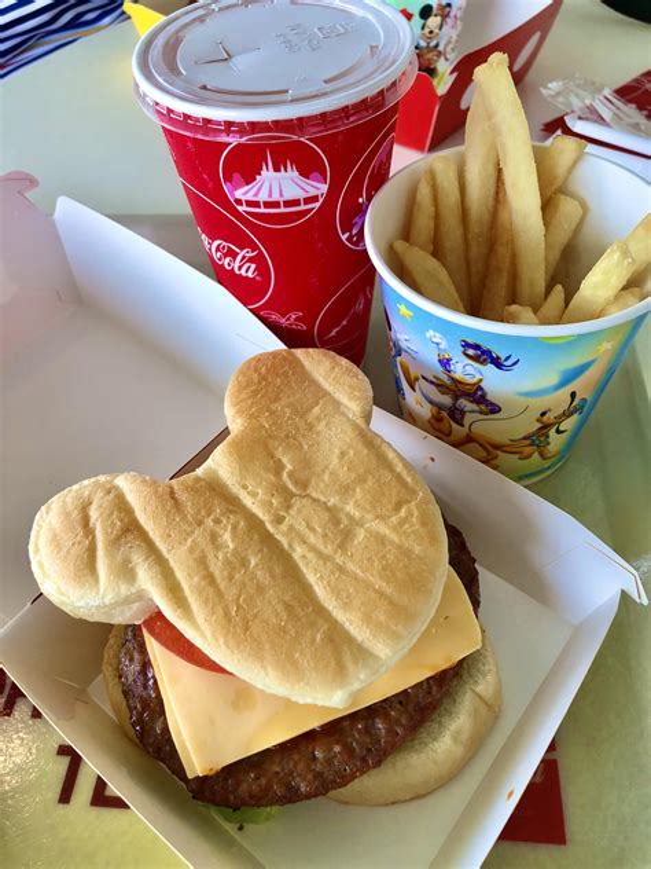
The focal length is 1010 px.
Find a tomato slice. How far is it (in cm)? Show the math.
Position in the image: (179, 642)
Opposite edges: (146, 619), (230, 675)
Size in pixels = √((230 − 146)² + (675 − 619)²) = 101 px
Real size ≈ 2.7 cm
Distance from the camera = focal length × real size ÷ size in pixels = 1010 × 2.7 ÷ 101 = 27.0 cm
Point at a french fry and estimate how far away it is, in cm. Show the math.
Position in the image: (515, 176)
Opposite edges: (496, 52), (537, 305)
Size in pixels = √((537 − 496)² + (305 − 52)²) = 256 px
Real size ≈ 7.4 cm
Distance from the camera = focal length × real size ÷ size in pixels = 1010 × 7.4 ÷ 256 = 29.2 cm
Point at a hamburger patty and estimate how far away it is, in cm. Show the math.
Position in the image: (301, 751)
Opposite edges: (153, 756), (452, 679)
Size in pixels = √((452 − 153)² + (756 − 679)²) = 309 px
Real size ≈ 8.3 cm
Distance from the camera = focal length × real size ÷ size in pixels = 1010 × 8.3 ÷ 309 = 27.1 cm
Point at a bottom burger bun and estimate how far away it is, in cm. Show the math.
Position in the image: (416, 752)
Opposite edges: (111, 706), (482, 739)
Size in pixels = √((482 − 111)² + (739 − 706)²) = 372 px
Real size ≈ 10.4 cm
Distance from the camera = focal length × real size ÷ size in pixels = 1010 × 10.4 ÷ 372 = 28.2 cm
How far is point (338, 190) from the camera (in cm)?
30.6
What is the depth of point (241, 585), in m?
0.255
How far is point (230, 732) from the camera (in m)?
0.267
